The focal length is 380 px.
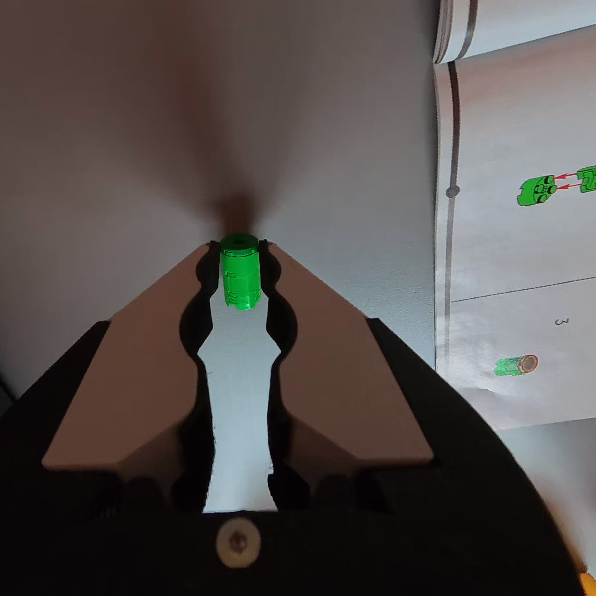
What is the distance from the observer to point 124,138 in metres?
0.131

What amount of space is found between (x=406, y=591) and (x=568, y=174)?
158 mm

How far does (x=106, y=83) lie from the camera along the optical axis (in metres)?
0.121

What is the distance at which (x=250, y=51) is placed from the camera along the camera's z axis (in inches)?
4.78

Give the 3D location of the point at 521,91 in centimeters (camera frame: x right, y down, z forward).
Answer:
(7.3, -7.0, 13.5)

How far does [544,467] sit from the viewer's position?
0.854ft

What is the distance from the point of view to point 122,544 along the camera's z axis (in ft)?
0.160

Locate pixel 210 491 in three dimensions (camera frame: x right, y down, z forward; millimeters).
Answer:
(-62, 131, 259)

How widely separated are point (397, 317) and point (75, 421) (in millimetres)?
150

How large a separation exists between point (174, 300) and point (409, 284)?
0.378ft

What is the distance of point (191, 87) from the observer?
0.125 meters

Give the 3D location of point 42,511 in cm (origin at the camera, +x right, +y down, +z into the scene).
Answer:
(-3.9, 3.2, 5.4)

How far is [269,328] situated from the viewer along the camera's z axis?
0.112 meters

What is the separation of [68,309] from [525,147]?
0.202 metres

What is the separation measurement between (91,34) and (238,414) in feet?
0.621

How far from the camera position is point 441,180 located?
0.151m

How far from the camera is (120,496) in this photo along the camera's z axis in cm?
6.1
